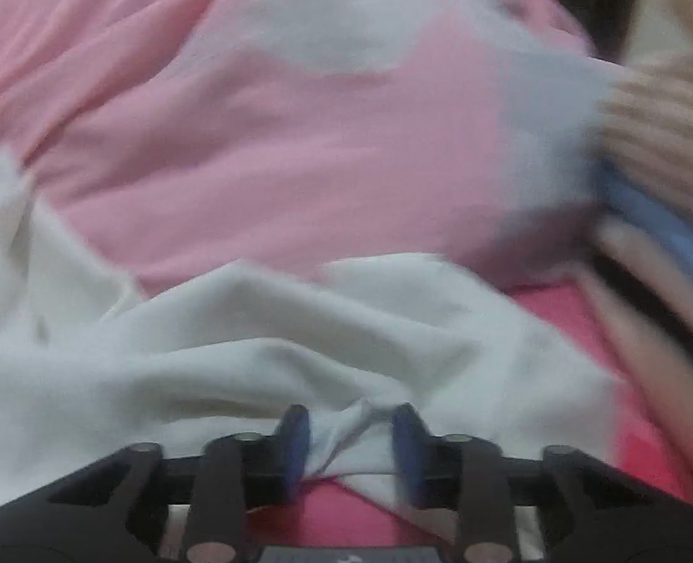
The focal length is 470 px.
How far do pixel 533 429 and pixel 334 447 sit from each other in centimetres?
5.9

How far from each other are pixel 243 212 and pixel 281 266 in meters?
0.03

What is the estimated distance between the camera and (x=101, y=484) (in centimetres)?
7.5

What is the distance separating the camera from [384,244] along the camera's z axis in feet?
0.62

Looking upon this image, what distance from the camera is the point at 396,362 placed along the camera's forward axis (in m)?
0.14

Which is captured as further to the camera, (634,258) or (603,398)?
(634,258)

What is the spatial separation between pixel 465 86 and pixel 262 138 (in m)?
0.10

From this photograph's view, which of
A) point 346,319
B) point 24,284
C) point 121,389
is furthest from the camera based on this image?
point 24,284

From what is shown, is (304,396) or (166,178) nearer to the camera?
(304,396)

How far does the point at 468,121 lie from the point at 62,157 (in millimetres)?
192

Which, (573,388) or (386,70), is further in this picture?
(386,70)

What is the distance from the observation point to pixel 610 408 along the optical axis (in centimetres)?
13.2

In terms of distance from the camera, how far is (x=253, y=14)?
0.20m

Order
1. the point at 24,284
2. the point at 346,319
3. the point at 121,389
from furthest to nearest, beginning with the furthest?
the point at 24,284 → the point at 346,319 → the point at 121,389

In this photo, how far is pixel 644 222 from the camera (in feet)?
0.58

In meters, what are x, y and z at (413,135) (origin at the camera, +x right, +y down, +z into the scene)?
(0.029, -0.065, 0.201)

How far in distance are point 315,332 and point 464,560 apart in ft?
0.29

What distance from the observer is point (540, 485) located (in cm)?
7.9

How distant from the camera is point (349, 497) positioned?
124mm

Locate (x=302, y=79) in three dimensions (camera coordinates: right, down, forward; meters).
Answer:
(-0.020, -0.092, 0.200)

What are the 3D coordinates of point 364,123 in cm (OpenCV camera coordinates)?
(0.8, -7.0, 20.0)

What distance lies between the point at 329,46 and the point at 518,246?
0.13 metres

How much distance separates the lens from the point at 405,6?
216 millimetres
